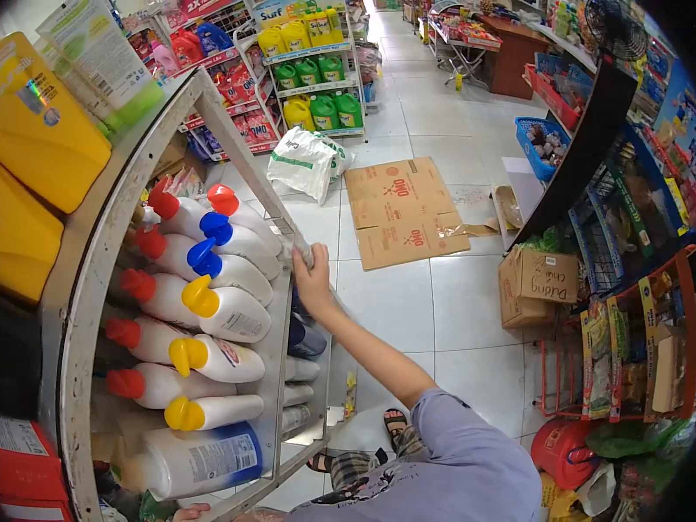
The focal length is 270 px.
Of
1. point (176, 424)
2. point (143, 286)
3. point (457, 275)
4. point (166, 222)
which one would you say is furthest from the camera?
point (457, 275)

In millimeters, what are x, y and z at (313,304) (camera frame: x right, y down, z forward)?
(-49, 62, 378)

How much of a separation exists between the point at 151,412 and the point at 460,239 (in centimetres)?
148.7

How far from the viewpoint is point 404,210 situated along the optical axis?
1505 millimetres

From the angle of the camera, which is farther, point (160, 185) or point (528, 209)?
point (528, 209)

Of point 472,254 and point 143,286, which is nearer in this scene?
point 143,286

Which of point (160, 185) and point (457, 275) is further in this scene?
point (457, 275)

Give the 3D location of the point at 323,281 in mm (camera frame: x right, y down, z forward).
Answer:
(-36, 29, 389)

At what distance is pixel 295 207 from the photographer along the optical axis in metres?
1.66

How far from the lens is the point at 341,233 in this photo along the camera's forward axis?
1.54 meters

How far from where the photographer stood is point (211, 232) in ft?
0.90

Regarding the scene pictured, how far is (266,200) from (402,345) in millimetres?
1086

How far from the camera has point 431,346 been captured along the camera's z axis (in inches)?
47.61

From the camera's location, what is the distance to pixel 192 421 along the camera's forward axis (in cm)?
19.4

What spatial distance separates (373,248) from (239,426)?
1.22m

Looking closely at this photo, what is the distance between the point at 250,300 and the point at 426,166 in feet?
5.41

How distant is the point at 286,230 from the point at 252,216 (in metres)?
0.10

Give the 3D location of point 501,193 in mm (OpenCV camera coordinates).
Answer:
(899, -388, 1331)

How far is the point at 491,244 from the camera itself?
4.403 ft

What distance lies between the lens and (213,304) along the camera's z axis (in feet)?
0.83

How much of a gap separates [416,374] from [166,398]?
12.56 inches

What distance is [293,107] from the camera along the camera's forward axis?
1635 millimetres

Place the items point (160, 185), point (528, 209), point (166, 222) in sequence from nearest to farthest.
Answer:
point (160, 185)
point (166, 222)
point (528, 209)
